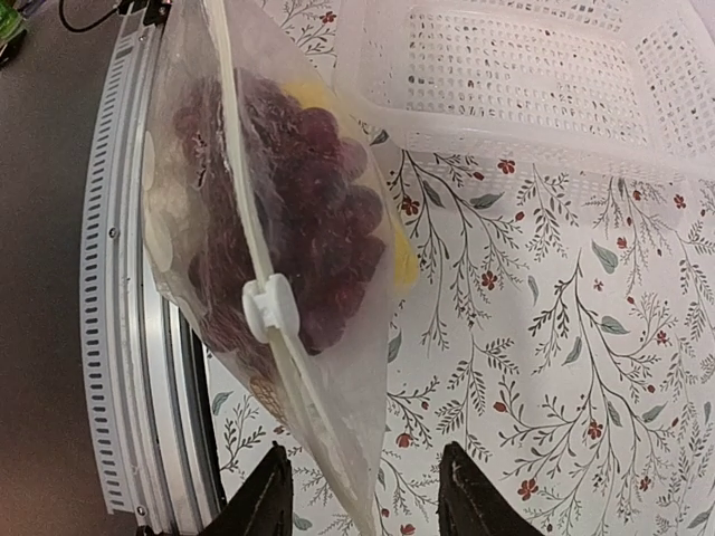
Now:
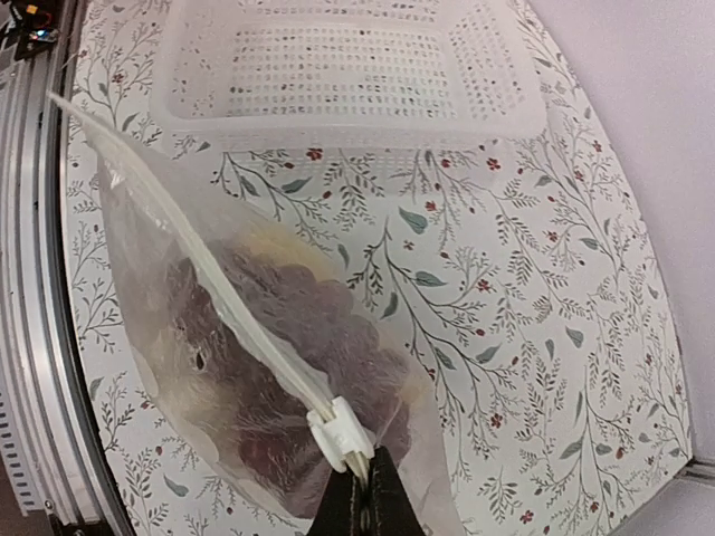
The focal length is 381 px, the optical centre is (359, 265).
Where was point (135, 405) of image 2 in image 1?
[267, 429]
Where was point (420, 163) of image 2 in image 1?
[613, 192]
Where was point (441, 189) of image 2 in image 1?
[633, 224]
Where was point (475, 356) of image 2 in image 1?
[642, 414]
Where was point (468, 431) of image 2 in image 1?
[618, 493]
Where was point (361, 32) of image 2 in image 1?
[546, 33]
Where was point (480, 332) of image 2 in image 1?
[651, 388]
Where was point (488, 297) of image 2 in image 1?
[664, 351]
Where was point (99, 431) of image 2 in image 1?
[217, 449]
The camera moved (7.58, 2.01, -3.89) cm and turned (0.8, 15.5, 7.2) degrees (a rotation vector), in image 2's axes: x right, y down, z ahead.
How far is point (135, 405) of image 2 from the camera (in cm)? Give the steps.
Same point in image 1: (267, 429)
Lens distortion: too large to triangulate
Depth by eye ≈ 29.2 cm
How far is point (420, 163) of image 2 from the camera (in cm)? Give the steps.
Same point in image 1: (613, 192)
Lens distortion: too large to triangulate
Depth by eye ≈ 39.0 cm
